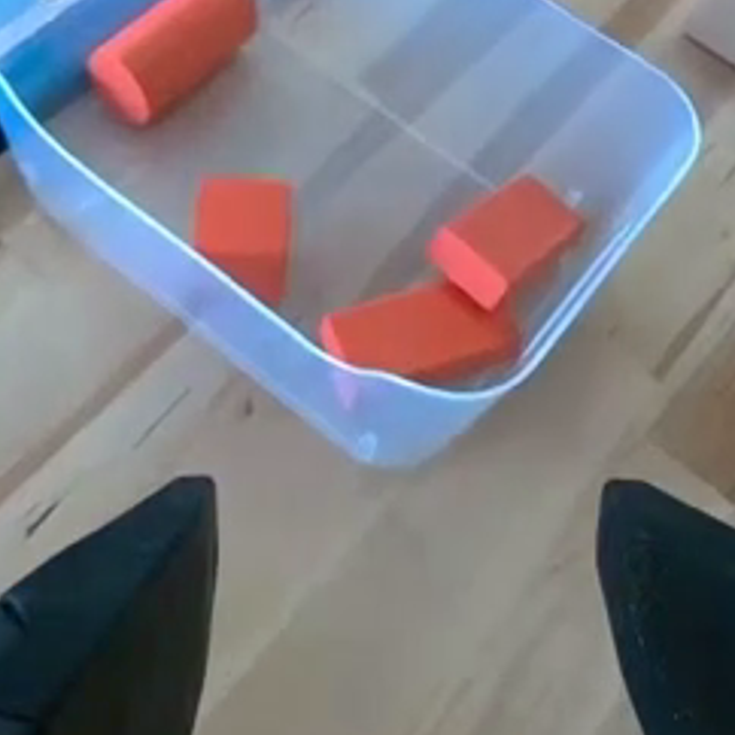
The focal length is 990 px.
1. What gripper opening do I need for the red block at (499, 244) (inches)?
1.3 in
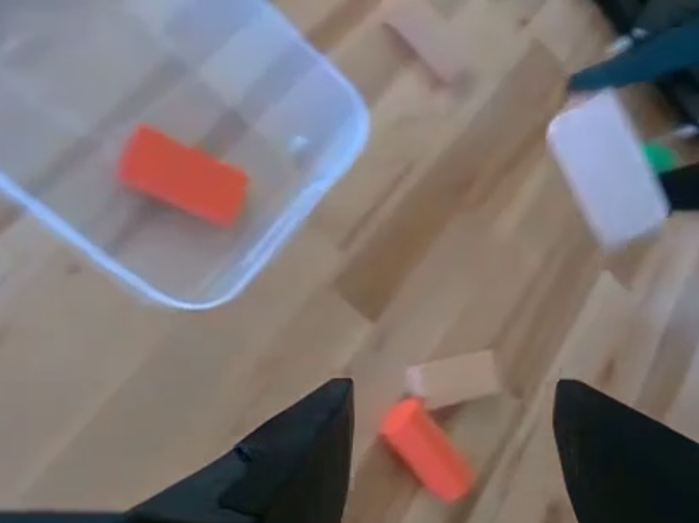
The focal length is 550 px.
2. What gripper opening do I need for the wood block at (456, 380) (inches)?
1.2 in
